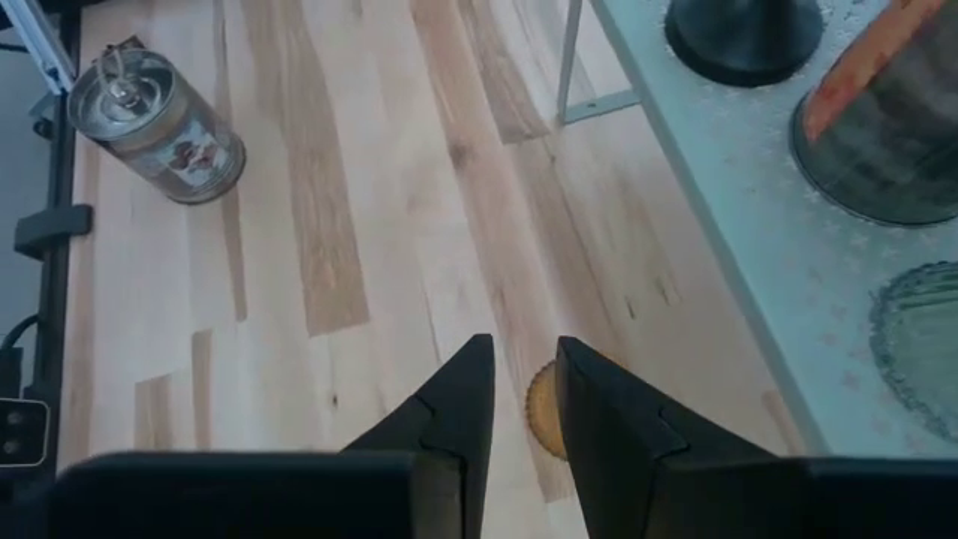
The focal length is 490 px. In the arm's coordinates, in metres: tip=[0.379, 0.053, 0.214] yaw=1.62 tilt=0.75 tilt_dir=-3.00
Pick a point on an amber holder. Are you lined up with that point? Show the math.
Amber holder: pixel (542, 407)
Spot straight below the gripper: (524, 429)
Gap right in the picture: about 0.012 m
Gap up in the picture: about 0.013 m
Picture right, in the arm's axes = (cos(yaw), sin(yaw)) = (cos(1.62), sin(1.62)) = (-0.049, 0.999)
Picture up, in the arm's axes = (-sin(yaw), cos(yaw)) = (-0.999, -0.049)
Move = gap right * picture right + gap up * picture up = 0.012 * (-0.049, 0.999) + 0.013 * (-0.999, -0.049) = (-0.014, 0.011) m
Goal = tip + move = (0.379, 0.053) + (-0.014, 0.011) = (0.365, 0.064) m
Distance to move = sqrt((-0.014)^2 + 0.011^2) = 0.018 m
Lined up (within 0.02 m)? 0.018 < 0.02, so yes
